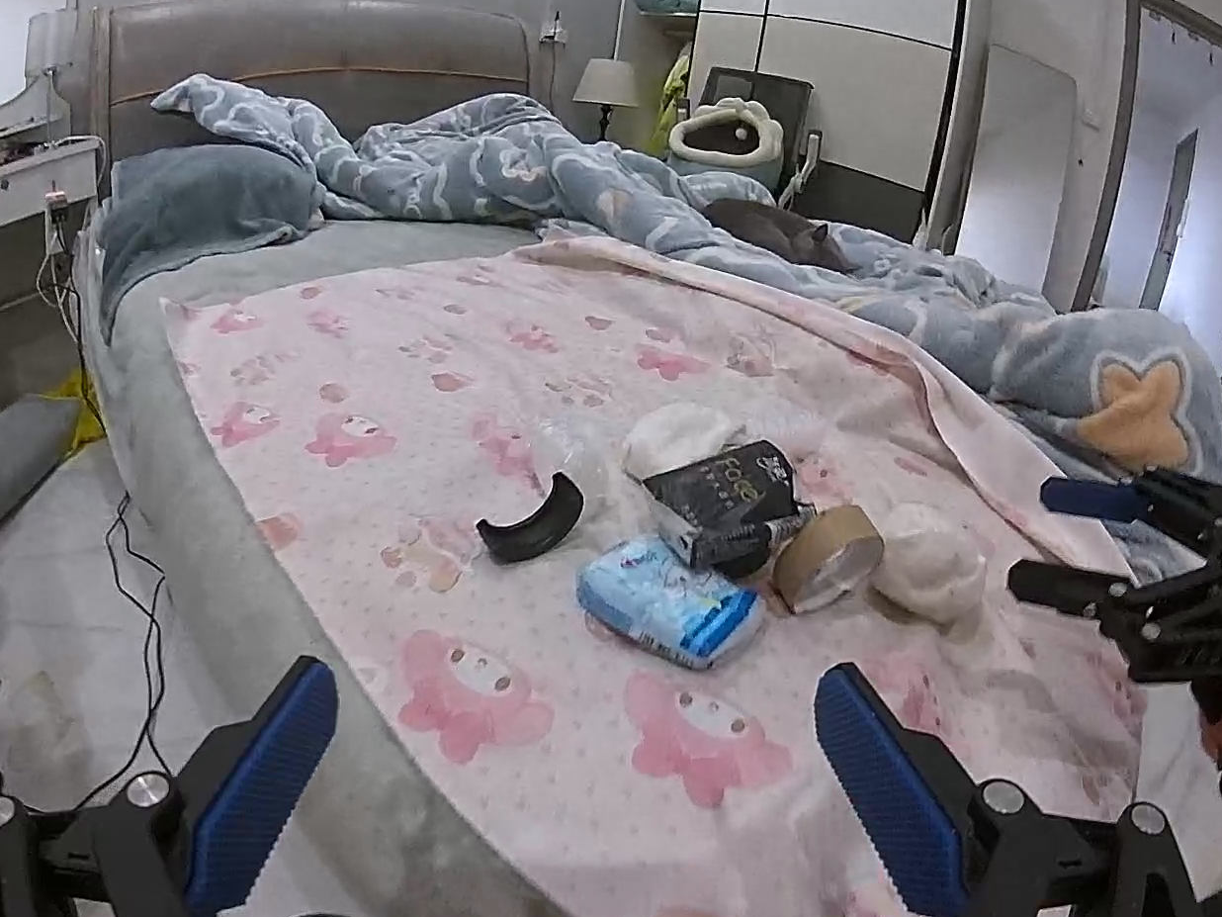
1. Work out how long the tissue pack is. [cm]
Approximately 7.6 cm.
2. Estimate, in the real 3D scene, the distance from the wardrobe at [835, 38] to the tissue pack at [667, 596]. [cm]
approx 238.4 cm
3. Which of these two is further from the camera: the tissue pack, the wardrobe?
The wardrobe is the more distant one.
